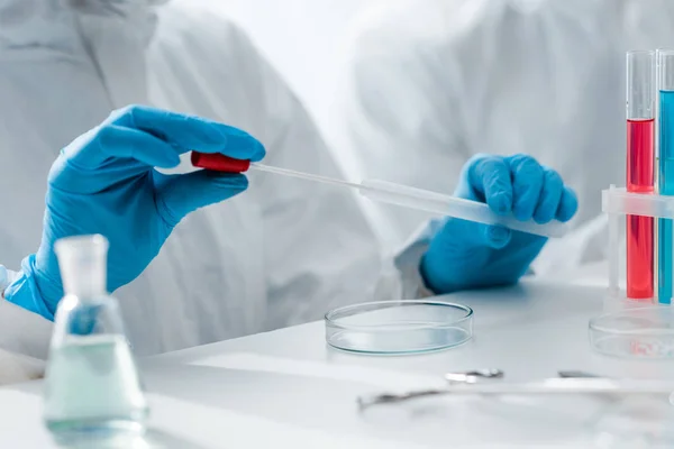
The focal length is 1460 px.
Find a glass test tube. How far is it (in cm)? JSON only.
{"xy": [640, 170], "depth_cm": 98.4}
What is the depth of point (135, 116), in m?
0.903
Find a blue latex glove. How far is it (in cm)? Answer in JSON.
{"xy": [127, 194], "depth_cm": 96.1}
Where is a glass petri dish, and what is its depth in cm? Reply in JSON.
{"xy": [399, 327], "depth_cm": 94.6}
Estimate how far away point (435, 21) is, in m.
1.307
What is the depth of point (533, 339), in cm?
92.9
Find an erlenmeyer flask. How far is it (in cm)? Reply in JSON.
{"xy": [91, 351], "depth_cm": 71.8}
